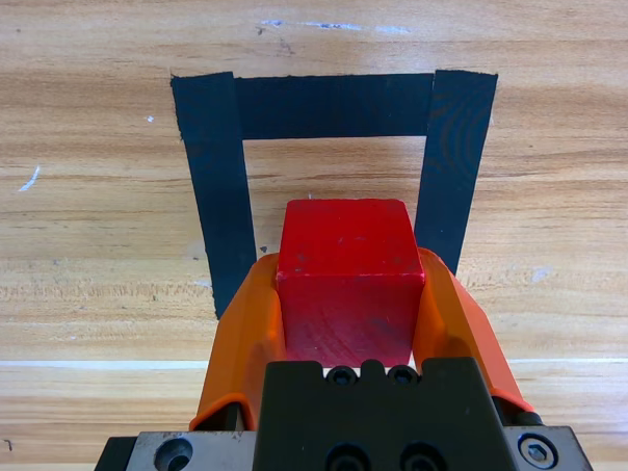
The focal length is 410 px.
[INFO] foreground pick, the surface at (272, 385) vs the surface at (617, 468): The surface at (272, 385)
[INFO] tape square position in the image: (336, 106)
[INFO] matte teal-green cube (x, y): Matte teal-green cube not found
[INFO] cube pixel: (346, 277)
